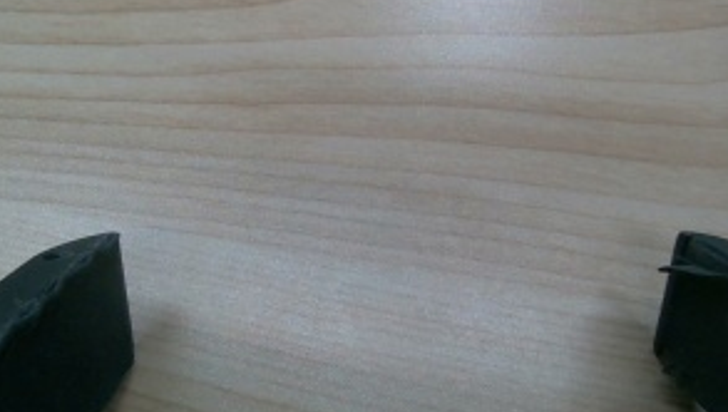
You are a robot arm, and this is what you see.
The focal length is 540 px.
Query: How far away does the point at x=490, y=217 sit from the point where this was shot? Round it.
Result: 0.11 m.
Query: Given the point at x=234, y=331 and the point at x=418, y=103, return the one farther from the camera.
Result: The point at x=418, y=103.
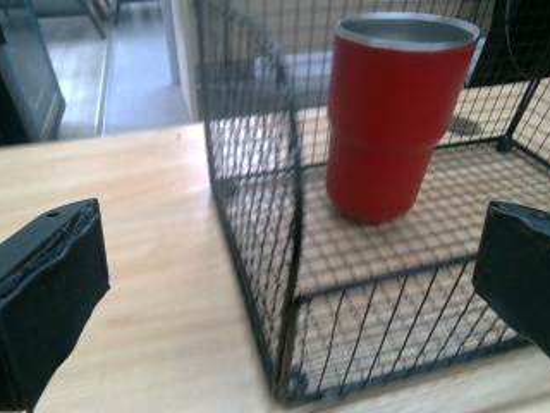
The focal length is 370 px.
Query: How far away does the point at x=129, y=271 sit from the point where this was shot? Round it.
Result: 0.26 m.
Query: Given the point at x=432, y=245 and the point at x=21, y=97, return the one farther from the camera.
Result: The point at x=21, y=97.
